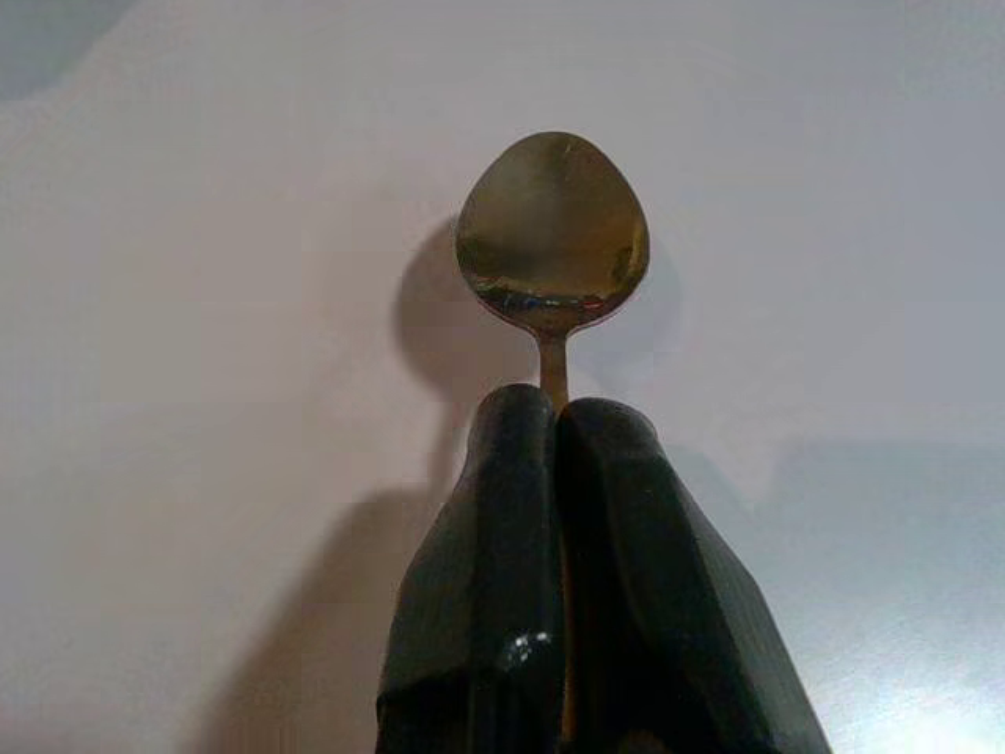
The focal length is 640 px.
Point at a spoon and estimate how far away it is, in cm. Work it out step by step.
Location: (553, 236)
Edge pixels: (490, 310), (639, 206)
Apparent size = sqrt((639 - 490)^2 + (310 - 206)^2) = 182 px
Actual size ≈ 3.7 cm
Distance = focal length * actual size / apparent size = 640 * 3.7 / 182 = 13.0 cm
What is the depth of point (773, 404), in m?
0.14
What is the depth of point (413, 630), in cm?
6.2
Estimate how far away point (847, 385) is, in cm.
13.8
